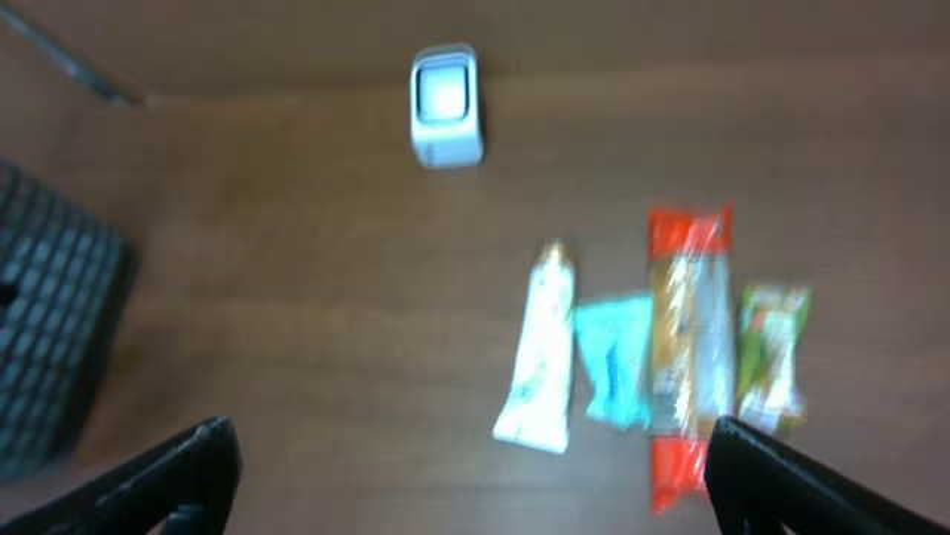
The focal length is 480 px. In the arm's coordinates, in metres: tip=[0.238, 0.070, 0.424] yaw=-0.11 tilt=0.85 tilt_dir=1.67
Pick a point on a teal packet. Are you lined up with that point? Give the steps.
Teal packet: pixel (612, 321)
Where the gripper would land if lowered vertically: (571, 463)
Gap right in the picture ≈ 0.053 m
Gap up in the picture ≈ 0.140 m
Picture right, in the arm's axes = (cos(yaw), sin(yaw)) = (cos(-0.11), sin(-0.11)) = (0.994, -0.110)
Picture up, in the arm's axes = (-sin(yaw), cos(yaw)) = (0.110, 0.994)
Move = gap right · picture right + gap up · picture up = 0.053 · (0.994, -0.110) + 0.140 · (0.110, 0.994) = (0.068, 0.133) m
New position = tip + move = (0.238, 0.070) + (0.068, 0.133) = (0.306, 0.203) m
Distance to move = √(0.068² + 0.133²) = 0.149 m
Lined up (within 0.02 m)? 0.149 ≥ 0.02, so no
